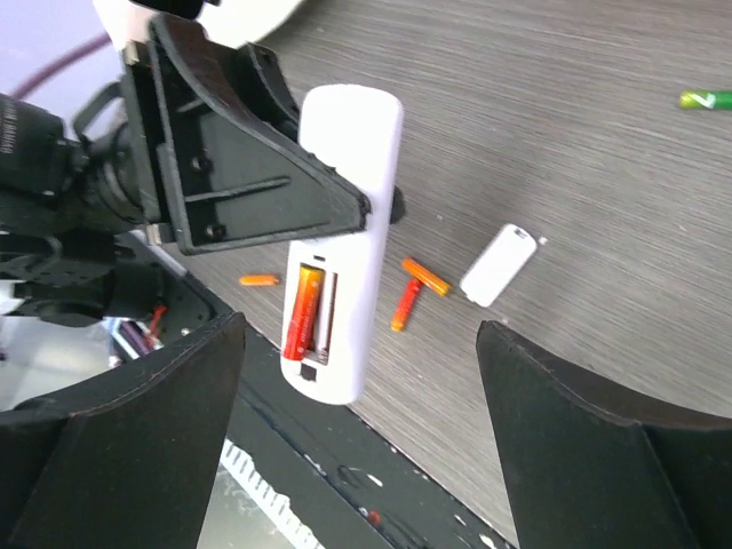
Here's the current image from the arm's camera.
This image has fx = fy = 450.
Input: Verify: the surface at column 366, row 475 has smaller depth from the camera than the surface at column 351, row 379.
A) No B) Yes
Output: A) No
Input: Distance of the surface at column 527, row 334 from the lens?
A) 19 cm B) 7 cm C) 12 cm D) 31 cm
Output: D) 31 cm
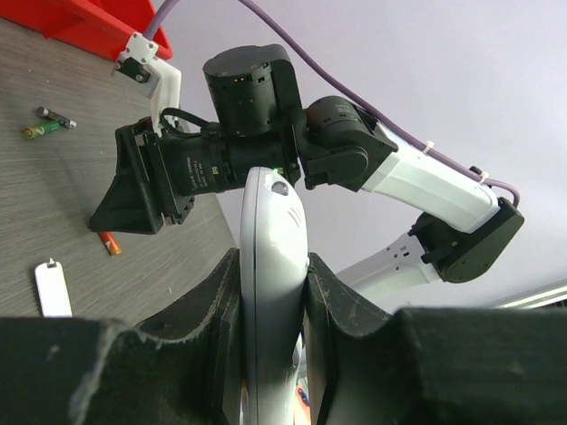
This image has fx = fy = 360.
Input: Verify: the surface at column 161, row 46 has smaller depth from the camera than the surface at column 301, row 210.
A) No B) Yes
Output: A) No
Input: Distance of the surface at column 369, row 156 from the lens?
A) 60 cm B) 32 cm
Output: B) 32 cm
